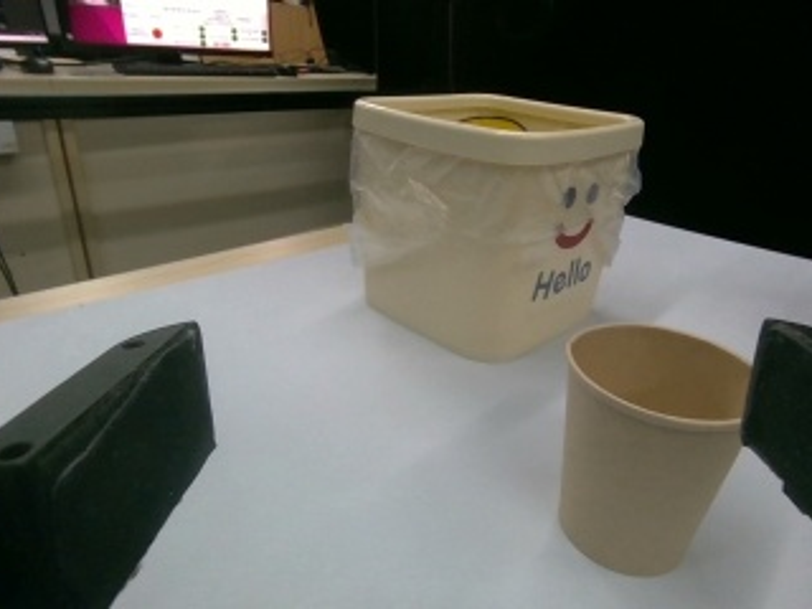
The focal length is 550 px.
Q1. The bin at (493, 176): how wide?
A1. 18.5 cm

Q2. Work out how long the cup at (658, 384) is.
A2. 9.9 cm

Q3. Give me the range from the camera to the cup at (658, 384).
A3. 24.1 cm

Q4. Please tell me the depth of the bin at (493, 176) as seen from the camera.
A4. 30.1 cm

